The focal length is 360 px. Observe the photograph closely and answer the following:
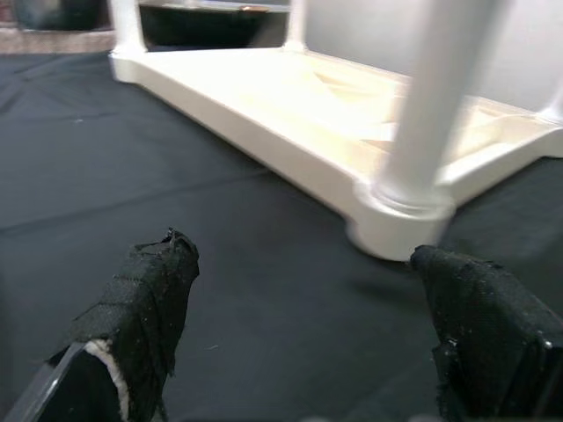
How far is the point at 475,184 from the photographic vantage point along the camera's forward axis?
10.72 inches

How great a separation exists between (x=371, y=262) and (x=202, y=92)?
266 millimetres

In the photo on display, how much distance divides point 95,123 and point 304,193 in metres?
0.235

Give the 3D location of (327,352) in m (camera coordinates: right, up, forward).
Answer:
(0.018, -0.059, 0.150)

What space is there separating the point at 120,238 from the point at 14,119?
0.246 metres

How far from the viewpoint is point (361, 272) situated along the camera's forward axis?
7.62 inches

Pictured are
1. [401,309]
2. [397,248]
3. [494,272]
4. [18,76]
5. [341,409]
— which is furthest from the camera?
[18,76]

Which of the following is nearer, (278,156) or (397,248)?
(397,248)

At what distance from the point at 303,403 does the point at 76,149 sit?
28.1 cm

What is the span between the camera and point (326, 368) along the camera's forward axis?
0.471 ft

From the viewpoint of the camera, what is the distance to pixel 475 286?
0.076 metres

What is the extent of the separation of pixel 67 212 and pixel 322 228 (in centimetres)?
16.0

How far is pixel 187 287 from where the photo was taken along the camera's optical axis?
92mm

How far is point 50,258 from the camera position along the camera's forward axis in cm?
18.7

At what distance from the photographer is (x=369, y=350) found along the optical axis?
15.2 cm

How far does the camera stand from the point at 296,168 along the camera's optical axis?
28.2 centimetres

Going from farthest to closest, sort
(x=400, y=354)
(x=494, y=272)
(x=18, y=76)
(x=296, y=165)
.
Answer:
(x=18, y=76) → (x=296, y=165) → (x=400, y=354) → (x=494, y=272)

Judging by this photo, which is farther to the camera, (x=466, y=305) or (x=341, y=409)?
(x=341, y=409)

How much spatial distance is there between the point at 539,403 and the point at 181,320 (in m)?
0.073

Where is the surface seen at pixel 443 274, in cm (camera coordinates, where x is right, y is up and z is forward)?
(4.0, -1.6, 8.9)

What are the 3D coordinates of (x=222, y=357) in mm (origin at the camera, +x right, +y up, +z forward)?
(-25, -59, 145)

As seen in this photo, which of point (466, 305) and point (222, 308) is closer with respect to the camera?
point (466, 305)

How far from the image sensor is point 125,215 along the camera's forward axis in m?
0.225
